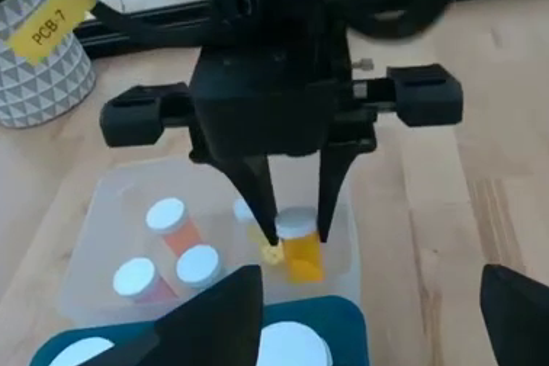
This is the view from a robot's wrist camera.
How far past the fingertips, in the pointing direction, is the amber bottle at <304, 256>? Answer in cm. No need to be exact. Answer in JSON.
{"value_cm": 16}
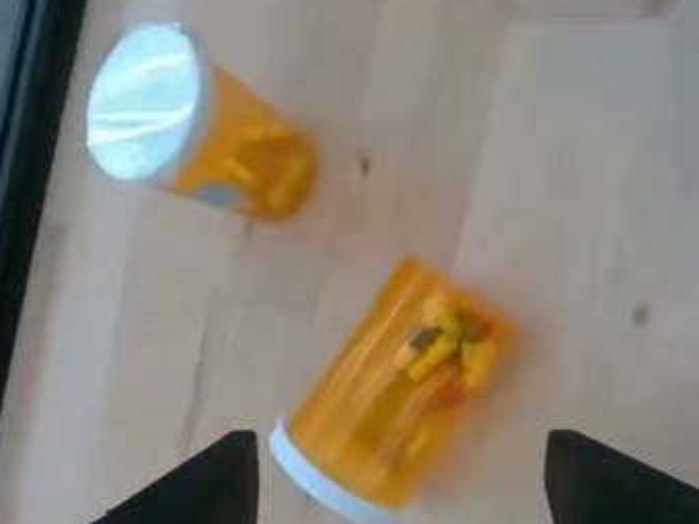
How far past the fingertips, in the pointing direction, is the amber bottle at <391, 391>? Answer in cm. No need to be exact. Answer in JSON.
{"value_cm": 6}
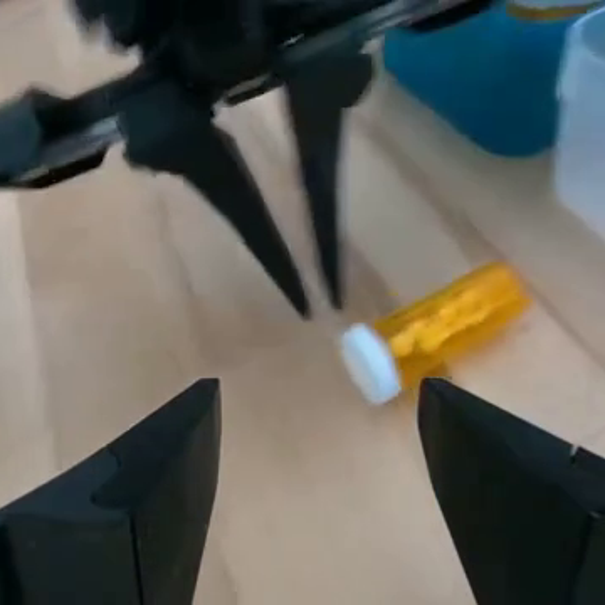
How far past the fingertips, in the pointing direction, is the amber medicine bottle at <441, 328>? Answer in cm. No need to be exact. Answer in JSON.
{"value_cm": 7}
